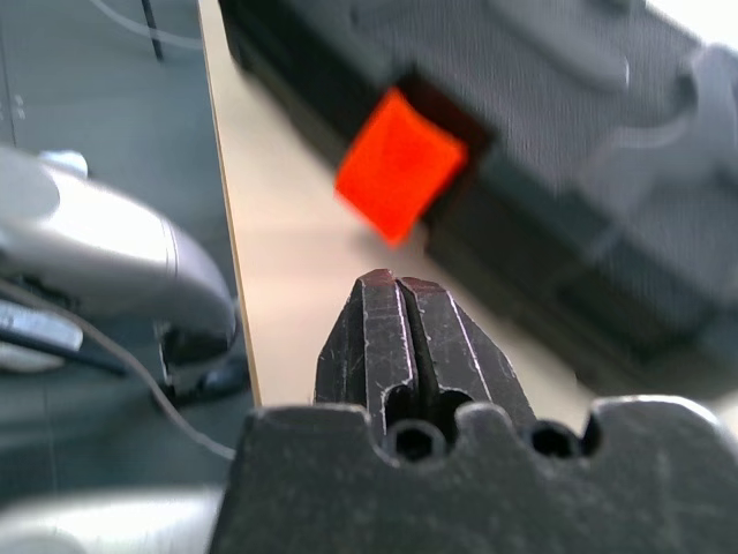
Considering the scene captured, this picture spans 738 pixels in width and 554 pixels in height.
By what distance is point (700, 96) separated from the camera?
160 millimetres

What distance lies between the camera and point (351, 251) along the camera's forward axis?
168mm

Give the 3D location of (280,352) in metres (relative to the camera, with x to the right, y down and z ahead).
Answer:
(-0.026, 0.025, 0.145)

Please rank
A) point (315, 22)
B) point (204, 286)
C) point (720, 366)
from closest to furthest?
point (720, 366) → point (315, 22) → point (204, 286)

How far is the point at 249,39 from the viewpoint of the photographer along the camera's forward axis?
183 millimetres

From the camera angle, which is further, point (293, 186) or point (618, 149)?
point (293, 186)

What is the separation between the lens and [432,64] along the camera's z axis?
14.2 centimetres

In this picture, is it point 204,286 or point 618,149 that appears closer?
point 618,149

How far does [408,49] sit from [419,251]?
69mm

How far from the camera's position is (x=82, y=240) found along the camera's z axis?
34.3cm

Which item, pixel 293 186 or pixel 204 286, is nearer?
pixel 293 186

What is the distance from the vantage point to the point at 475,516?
0.138 ft

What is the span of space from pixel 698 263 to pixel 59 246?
1.223 ft

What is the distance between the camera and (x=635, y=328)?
0.132 meters

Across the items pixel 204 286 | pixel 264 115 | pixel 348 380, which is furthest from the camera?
pixel 204 286

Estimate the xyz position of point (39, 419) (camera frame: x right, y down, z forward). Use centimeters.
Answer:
(-55.1, 24.9, 77.3)

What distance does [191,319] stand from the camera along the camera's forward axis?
48.6 centimetres

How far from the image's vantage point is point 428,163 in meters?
0.135

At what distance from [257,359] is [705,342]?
12.7 centimetres

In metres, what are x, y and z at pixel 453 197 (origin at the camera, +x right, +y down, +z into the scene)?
(0.028, -0.023, 0.142)

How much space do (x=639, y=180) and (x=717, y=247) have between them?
0.029 metres

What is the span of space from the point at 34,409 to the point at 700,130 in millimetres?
963
